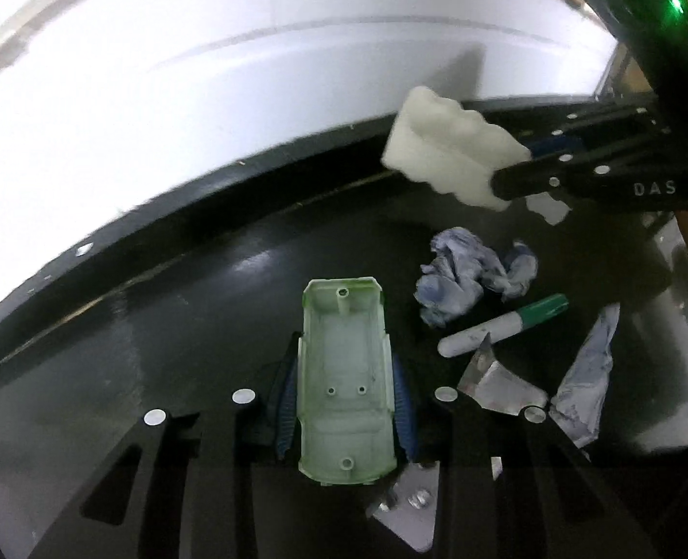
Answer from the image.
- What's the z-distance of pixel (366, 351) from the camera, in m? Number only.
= 0.113
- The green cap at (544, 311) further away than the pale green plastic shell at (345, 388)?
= yes
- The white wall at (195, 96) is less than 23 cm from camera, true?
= yes
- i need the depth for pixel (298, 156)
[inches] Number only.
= 6.6
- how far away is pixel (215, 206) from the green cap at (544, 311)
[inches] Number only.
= 8.3
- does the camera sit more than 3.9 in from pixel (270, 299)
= yes
